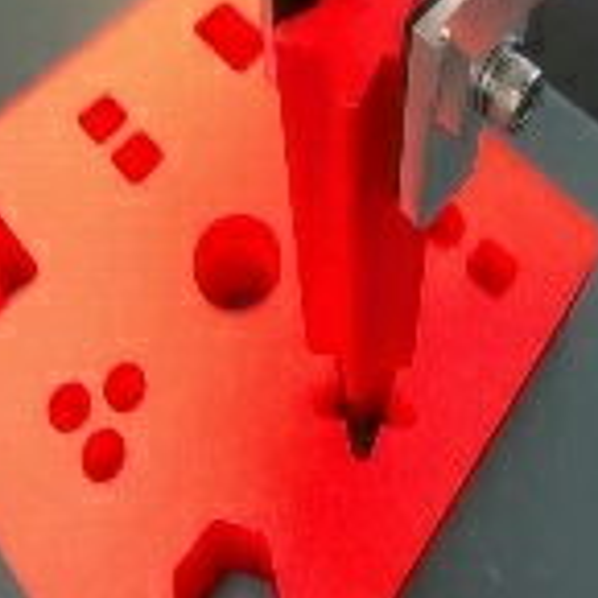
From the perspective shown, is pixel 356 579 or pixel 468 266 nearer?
pixel 356 579

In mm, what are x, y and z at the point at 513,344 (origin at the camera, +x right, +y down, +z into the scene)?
(84, 13, 250)

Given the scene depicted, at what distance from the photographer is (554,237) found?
0.269 meters

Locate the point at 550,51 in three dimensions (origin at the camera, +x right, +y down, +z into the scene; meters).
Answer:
(0.146, -0.107, 0.357)

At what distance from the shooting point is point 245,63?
0.331m

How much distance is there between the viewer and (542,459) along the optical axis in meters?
0.283

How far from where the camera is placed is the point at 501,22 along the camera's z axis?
4.06 inches

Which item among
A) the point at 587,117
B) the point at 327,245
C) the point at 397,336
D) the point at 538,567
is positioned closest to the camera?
the point at 327,245

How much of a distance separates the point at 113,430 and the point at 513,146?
0.240 meters

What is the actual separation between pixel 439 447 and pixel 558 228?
0.311ft

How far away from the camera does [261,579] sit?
0.262 m

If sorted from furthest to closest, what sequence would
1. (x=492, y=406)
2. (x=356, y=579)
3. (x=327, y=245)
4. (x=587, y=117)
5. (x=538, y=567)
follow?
(x=587, y=117) → (x=538, y=567) → (x=492, y=406) → (x=356, y=579) → (x=327, y=245)

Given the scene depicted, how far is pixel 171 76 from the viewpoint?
304 mm

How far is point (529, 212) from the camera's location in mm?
274

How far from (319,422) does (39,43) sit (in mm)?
262

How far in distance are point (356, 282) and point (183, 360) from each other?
10.6cm

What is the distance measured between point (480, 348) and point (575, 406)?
0.245 ft

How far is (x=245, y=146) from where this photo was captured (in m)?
0.287

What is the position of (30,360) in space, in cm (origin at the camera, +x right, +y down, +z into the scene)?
(-10.0, 1.7, 24.7)

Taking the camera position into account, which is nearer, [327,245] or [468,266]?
[327,245]

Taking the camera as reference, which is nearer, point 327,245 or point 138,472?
point 327,245

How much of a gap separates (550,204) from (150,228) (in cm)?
17.2

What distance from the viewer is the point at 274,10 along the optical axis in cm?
13.3
